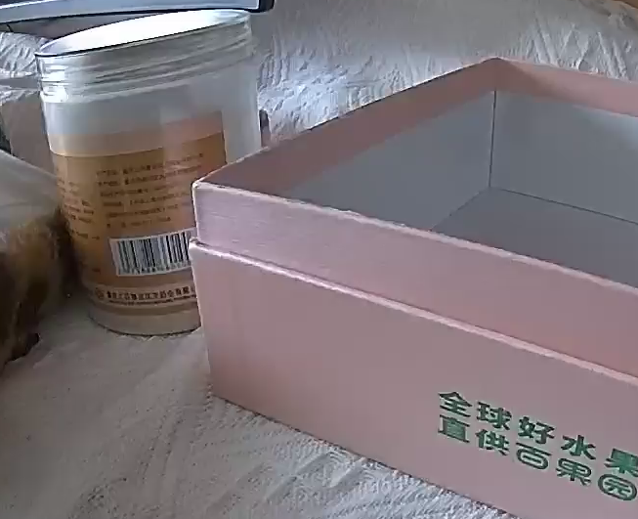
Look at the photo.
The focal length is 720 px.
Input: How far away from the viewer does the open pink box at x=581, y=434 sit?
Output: 14.5 cm
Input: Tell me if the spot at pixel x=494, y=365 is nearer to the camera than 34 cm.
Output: Yes
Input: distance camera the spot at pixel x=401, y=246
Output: 15.7 cm
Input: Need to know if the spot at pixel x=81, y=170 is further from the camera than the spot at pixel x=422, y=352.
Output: Yes
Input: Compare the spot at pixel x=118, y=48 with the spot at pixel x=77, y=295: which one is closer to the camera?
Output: The spot at pixel x=118, y=48
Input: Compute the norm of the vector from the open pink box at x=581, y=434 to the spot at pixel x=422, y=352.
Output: 4.0 cm
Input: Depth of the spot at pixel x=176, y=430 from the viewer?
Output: 20.3 cm
